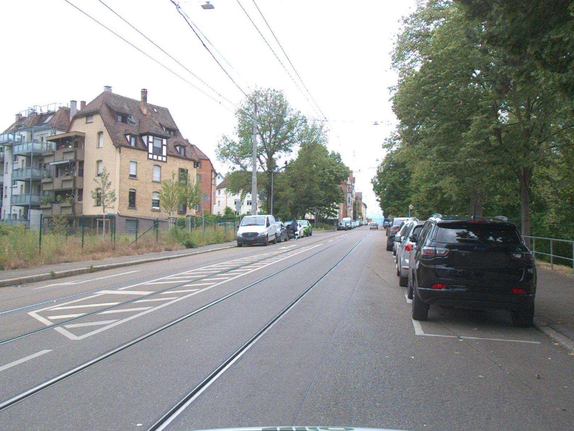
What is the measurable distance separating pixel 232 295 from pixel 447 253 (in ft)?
16.0

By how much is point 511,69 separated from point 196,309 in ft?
31.2

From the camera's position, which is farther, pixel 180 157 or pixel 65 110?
pixel 65 110

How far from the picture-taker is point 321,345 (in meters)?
6.96

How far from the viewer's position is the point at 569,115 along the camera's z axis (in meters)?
10.9

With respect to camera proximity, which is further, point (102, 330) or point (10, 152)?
point (10, 152)

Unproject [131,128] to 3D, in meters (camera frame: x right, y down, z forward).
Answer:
(-17.84, -9.52, 66.06)

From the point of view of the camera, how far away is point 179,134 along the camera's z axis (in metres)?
72.7

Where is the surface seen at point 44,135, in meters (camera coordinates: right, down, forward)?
(-30.40, -9.54, 72.09)

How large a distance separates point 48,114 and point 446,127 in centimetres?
6605

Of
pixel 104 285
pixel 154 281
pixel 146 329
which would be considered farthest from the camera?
pixel 154 281

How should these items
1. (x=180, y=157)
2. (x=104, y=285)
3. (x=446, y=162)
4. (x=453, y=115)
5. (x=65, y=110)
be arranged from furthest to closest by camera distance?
(x=65, y=110)
(x=180, y=157)
(x=453, y=115)
(x=446, y=162)
(x=104, y=285)

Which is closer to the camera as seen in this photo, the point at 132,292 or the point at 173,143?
the point at 132,292

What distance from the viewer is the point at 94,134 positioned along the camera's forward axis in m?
64.5

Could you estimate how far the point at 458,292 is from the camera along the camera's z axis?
8475 mm

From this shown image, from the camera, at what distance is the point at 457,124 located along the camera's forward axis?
2243 cm

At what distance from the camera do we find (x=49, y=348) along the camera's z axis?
6.82m

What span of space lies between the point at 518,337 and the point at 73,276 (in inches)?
502

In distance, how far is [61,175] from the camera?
223ft

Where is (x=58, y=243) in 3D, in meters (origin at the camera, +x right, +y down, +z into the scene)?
(-7.95, 0.92, 20.01)

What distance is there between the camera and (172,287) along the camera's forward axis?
12999mm

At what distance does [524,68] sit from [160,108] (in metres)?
64.4

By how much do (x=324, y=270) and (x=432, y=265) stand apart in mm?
8769
